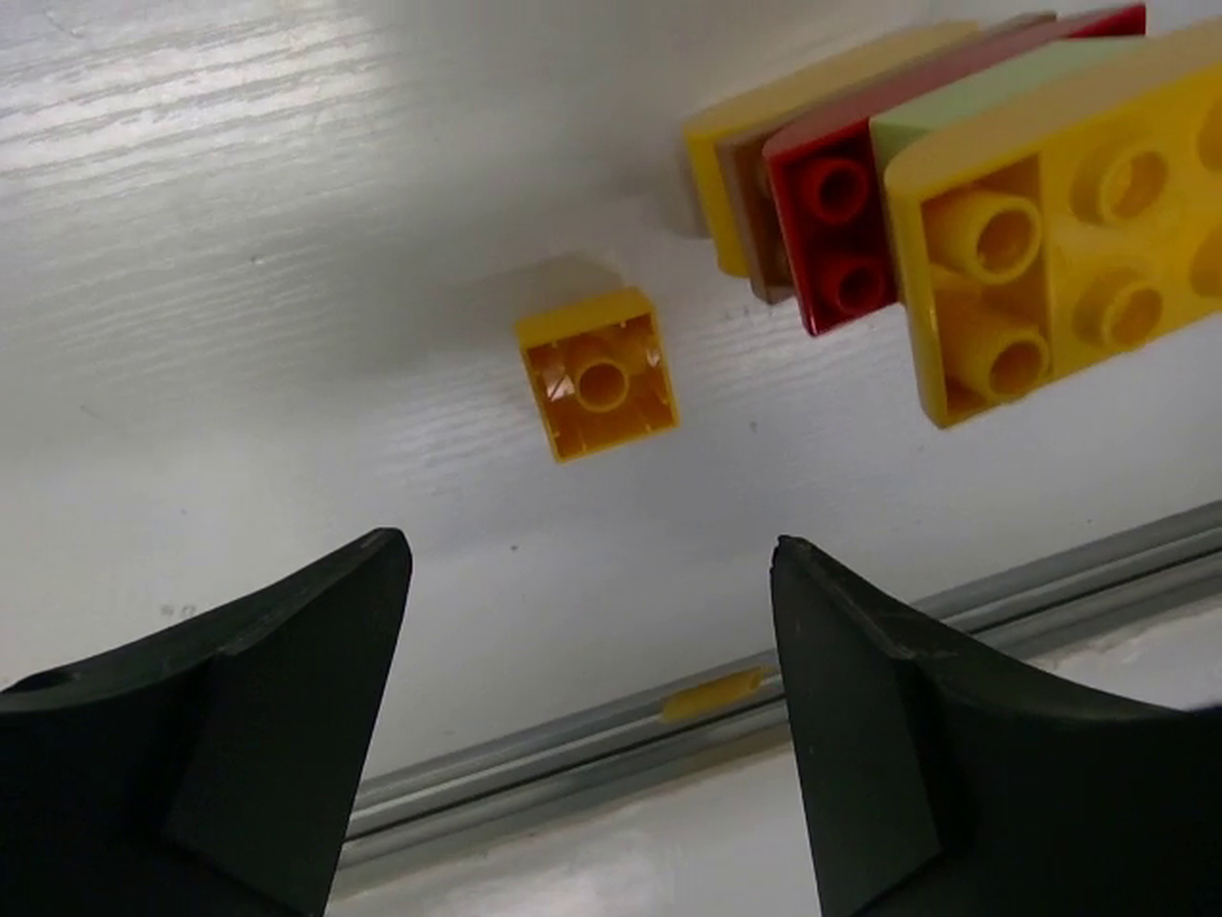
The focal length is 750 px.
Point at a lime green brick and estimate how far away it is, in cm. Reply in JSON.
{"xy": [1020, 75], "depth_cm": 10.2}
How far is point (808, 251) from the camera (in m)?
0.12
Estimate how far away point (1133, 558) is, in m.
0.27
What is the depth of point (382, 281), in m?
0.17
